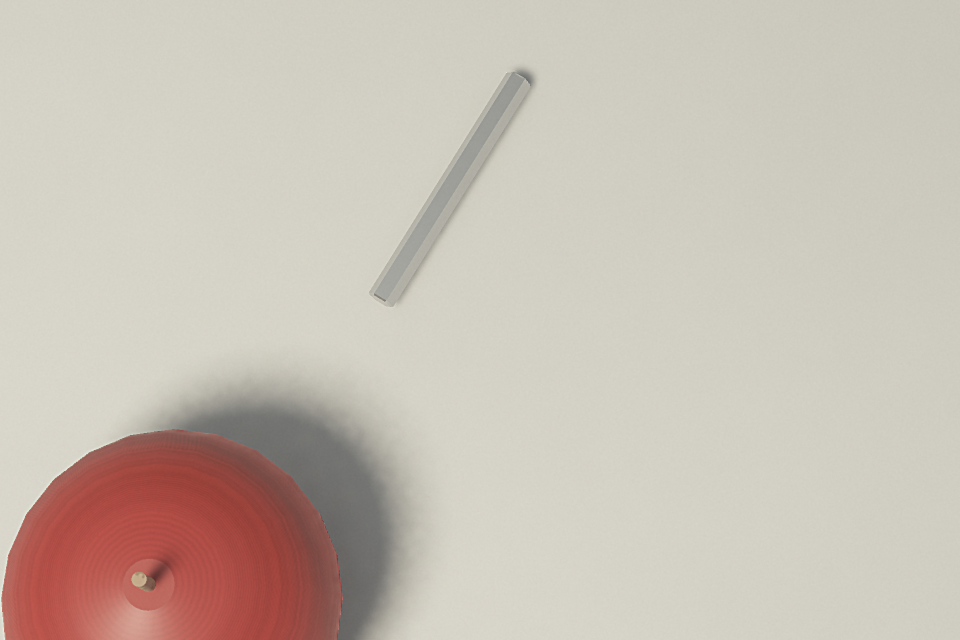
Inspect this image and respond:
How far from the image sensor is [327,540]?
416mm

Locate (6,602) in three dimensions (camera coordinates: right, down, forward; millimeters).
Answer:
(-84, 50, 406)

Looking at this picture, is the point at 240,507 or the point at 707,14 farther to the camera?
the point at 707,14

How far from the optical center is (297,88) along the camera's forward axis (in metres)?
0.47

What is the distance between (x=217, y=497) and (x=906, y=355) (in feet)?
0.47

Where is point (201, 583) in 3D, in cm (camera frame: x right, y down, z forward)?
(-4.8, 4.5, 39.2)

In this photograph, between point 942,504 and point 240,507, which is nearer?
point 240,507

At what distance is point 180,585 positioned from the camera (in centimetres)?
39.1

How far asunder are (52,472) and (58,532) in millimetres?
56

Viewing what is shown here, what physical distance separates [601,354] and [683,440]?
24 millimetres

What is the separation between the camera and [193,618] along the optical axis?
0.39 meters

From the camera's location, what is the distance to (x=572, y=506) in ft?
1.48

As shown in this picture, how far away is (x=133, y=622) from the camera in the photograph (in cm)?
39.0

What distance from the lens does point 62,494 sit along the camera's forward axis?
1.326ft

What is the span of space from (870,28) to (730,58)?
3.0cm

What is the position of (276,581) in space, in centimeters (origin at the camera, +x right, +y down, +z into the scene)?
(-3.6, 4.6, 39.8)

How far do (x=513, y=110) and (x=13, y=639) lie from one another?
14.6cm

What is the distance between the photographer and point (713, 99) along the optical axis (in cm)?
46.6

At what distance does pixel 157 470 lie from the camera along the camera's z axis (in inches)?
15.79

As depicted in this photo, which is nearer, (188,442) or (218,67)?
(188,442)
